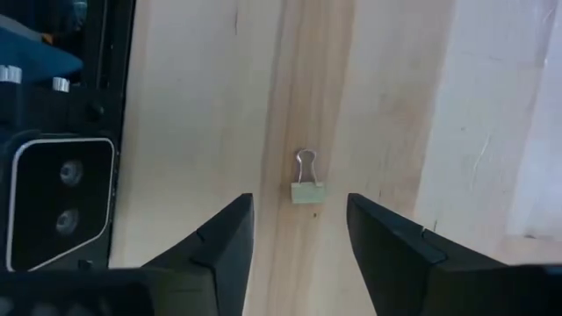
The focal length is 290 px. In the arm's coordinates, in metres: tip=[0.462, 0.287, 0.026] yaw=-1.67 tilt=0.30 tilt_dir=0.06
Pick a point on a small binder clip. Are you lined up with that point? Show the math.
Small binder clip: at (306, 186)
Spot straight below the gripper: (304, 194)
Gap right in the image ≈ 0.002 m
Gap up in the image ≈ 0.004 m
Image right, in the arm's axes = (cos(yaw), sin(yaw)) = (cos(-1.67), sin(-1.67)) = (-0.099, -0.995)
Image up, in the arm's axes = (-sin(yaw), cos(yaw)) = (0.995, -0.099)
Move = gap right · image right + gap up · image up = 0.002 · (-0.099, -0.995) + 0.004 · (0.995, -0.099) = (0.004, -0.002) m
Target = tip + move = (0.462, 0.287) + (0.004, -0.002) = (0.466, 0.285) m
Distance to move = √(0.004² + (-0.002)²) = 0.004 m
Lined up (within 0.02 m)? 0.004 < 0.02, so yes
